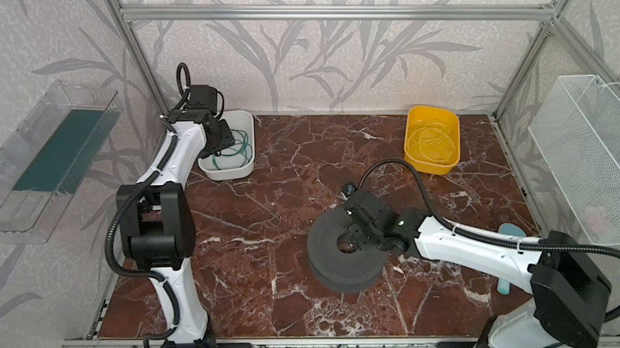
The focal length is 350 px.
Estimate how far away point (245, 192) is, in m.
1.03
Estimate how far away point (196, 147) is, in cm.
66.1
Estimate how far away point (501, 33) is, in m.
1.05
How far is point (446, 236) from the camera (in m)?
0.55
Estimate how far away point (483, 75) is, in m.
1.17
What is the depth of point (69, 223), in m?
0.81
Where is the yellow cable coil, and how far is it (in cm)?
(434, 139), 113.5 cm
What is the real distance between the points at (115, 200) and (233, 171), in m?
0.33
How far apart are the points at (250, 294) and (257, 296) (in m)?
0.02
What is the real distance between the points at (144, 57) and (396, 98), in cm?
83.2
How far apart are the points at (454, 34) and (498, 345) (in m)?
0.82
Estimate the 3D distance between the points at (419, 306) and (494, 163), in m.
0.53
